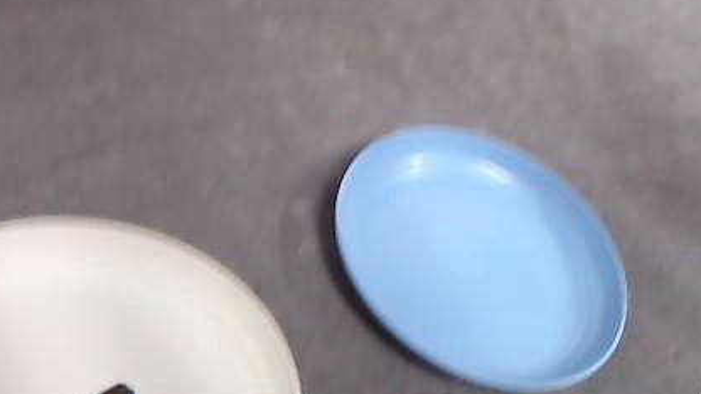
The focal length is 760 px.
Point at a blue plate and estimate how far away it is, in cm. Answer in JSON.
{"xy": [481, 255], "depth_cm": 50.6}
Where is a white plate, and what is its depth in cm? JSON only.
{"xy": [58, 386], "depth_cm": 35.4}
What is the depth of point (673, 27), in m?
0.847
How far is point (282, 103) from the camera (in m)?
0.529
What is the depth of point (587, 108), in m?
0.678
